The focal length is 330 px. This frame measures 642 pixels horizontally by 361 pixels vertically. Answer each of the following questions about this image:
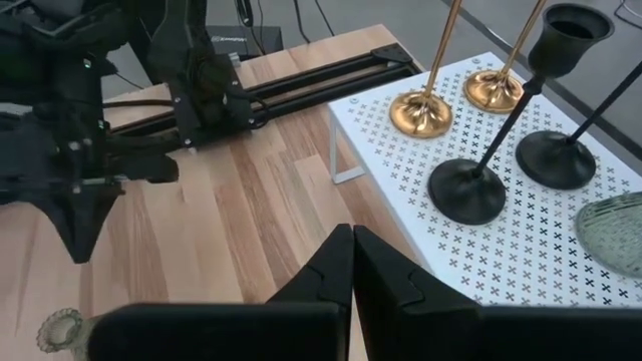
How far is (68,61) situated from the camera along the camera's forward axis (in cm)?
28.9

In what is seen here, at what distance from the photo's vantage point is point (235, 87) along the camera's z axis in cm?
58.0

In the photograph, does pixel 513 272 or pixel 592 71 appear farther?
pixel 592 71

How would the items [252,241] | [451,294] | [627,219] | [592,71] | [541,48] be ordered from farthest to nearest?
[592,71]
[252,241]
[627,219]
[541,48]
[451,294]

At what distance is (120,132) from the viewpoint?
1.762ft

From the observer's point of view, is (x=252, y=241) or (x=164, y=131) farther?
(x=164, y=131)

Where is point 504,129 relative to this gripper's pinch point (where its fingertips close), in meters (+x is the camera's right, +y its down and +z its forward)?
(0.118, -0.056, 0.120)

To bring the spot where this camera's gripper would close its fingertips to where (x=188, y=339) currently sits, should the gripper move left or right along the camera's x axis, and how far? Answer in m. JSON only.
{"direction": "left", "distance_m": 0.025}

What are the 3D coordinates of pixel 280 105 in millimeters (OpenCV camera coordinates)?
(-73, -135, 572)

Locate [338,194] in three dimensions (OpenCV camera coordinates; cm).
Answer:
(2.4, 1.7, 48.4)

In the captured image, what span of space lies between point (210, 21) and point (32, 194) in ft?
7.23

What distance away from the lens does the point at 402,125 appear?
340 millimetres

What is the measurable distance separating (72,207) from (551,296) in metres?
0.42

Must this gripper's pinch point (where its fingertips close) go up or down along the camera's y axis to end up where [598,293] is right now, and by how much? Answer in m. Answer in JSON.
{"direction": "down", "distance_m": 0.067}

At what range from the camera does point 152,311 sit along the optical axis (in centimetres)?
3.4

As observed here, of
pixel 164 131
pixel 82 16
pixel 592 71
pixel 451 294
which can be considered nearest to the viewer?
pixel 451 294

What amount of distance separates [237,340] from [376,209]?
443 mm

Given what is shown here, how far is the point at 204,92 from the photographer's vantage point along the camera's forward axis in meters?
0.49

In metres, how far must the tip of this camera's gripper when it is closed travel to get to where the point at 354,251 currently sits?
0.03

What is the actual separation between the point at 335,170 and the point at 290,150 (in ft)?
0.31

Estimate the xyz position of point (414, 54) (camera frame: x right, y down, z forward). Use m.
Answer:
(0.568, -0.784, 1.986)

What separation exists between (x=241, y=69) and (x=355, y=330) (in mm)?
519

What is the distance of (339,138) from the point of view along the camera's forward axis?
544 millimetres

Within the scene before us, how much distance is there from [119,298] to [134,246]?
2.76 inches

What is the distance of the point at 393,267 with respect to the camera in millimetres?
72

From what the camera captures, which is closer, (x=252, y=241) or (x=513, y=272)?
(x=513, y=272)

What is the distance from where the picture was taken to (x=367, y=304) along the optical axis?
0.259 feet
